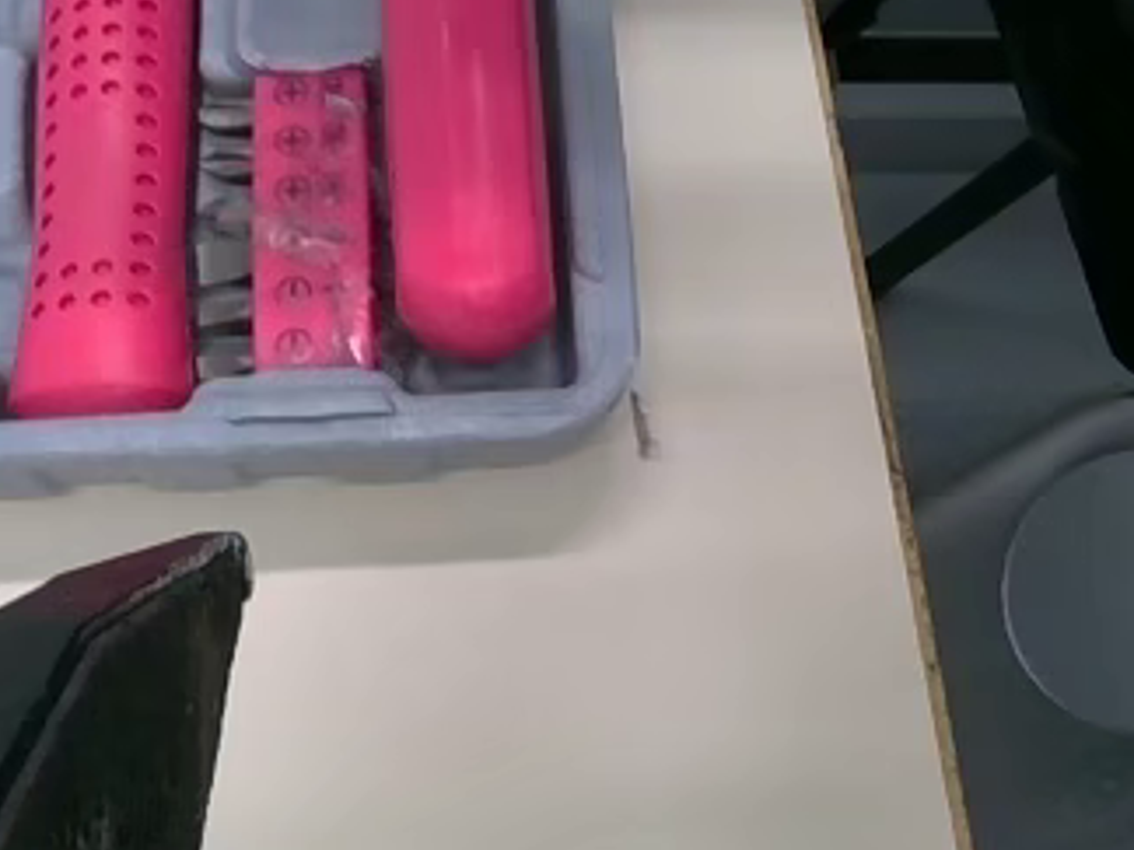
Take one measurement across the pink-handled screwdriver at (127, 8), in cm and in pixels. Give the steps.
Actual size ≈ 2.0 cm
Edges: (44, 8), (194, 9)
Size in pixels = √((194 - 44)² + (9 - 8)²) = 150 px
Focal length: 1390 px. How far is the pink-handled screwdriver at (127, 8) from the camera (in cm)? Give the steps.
Distance = focal length · actual size / size in pixels = 1390 · 2.0 / 150 = 18.5 cm
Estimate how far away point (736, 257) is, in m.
0.211
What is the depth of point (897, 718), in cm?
19.0
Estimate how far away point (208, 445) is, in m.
0.167
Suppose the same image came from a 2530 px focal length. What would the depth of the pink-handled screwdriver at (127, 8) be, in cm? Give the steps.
Distance = focal length · actual size / size in pixels = 2530 · 2.0 / 150 = 33.7 cm
